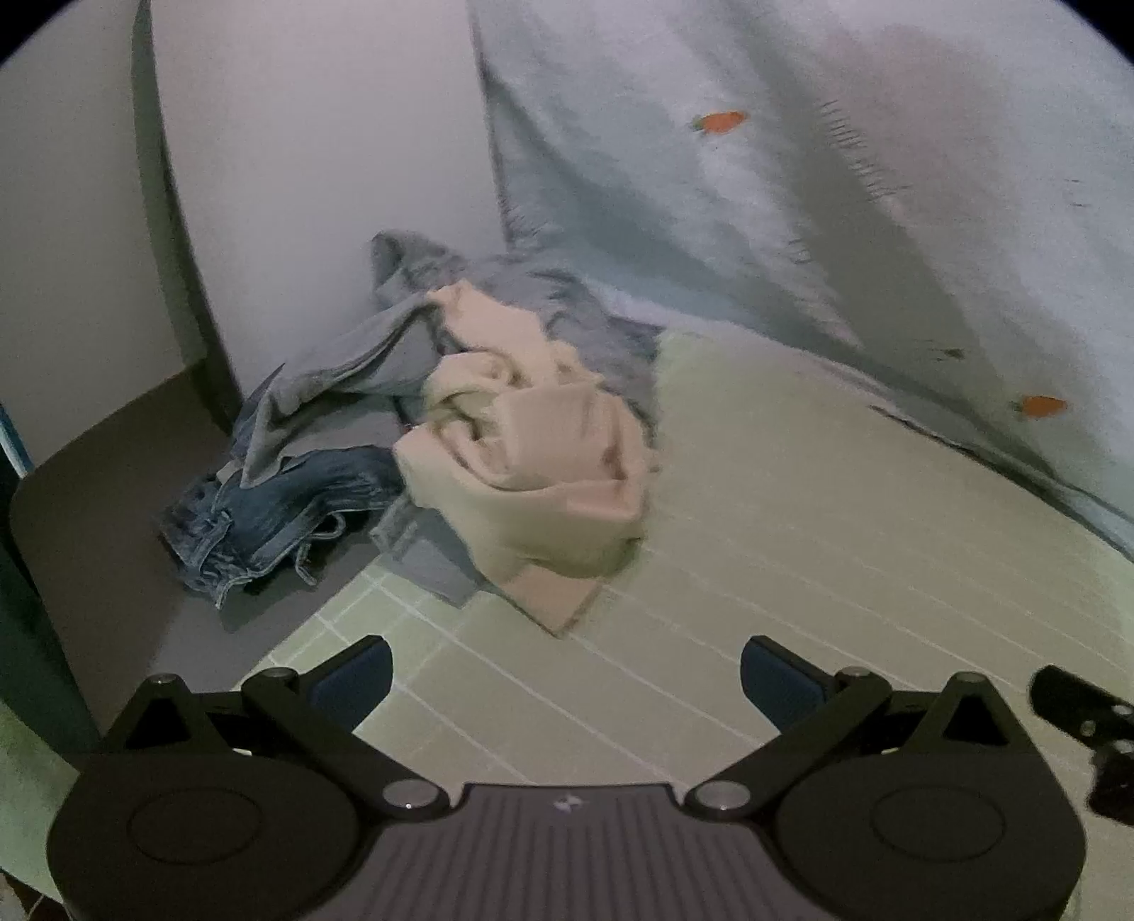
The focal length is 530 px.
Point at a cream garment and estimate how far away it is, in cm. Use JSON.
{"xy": [529, 458], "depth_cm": 31.1}
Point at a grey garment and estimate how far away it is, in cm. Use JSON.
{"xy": [419, 545], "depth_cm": 37.1}
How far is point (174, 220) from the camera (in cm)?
31.8
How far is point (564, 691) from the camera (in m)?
0.304
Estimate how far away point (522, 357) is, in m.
0.379
